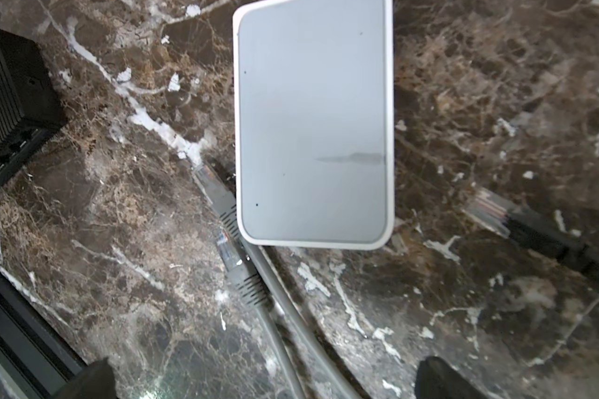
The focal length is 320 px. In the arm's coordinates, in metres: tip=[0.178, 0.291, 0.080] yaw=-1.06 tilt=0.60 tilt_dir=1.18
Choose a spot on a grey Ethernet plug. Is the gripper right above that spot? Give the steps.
Grey Ethernet plug: pixel (234, 265)
Going straight down, the gripper lands at: (318, 301)
Offset right in the image ~ -0.042 m
Offset up in the image ~ 0.015 m
Image right, in the arm's axes = (cos(yaw), sin(yaw)) = (cos(-1.06), sin(-1.06)) = (0.489, -0.872)
Image up, in the arm's axes = (-sin(yaw), cos(yaw)) = (0.872, 0.489)
Move = offset right * image right + offset up * image up = -0.042 * (0.489, -0.872) + 0.015 * (0.872, 0.489) = (-0.007, 0.044) m
New position = tip + move = (0.178, 0.291) + (-0.007, 0.044) = (0.171, 0.335) m
Length of the move = sqrt((-0.007)**2 + 0.044**2) = 0.045 m
Lined up (within 0.02 m)? 0.045 >= 0.02, so no
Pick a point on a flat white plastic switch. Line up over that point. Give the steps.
Flat white plastic switch: pixel (314, 113)
Going straight down, the gripper lands at: (318, 301)
Offset right in the image ~ 0.004 m
Offset up in the image ~ 0.084 m
Image right, in the arm's axes = (cos(yaw), sin(yaw)) = (cos(-1.06), sin(-1.06)) = (0.489, -0.872)
Image up, in the arm's axes = (-sin(yaw), cos(yaw)) = (0.872, 0.489)
Move = offset right * image right + offset up * image up = 0.004 * (0.489, -0.872) + 0.084 * (0.872, 0.489) = (0.075, 0.038) m
New position = tip + move = (0.178, 0.291) + (0.075, 0.038) = (0.253, 0.329) m
Length of the move = sqrt(0.075**2 + 0.038**2) = 0.084 m
Lined up before moving (within 0.02 m)? 0.084 >= 0.02, so no
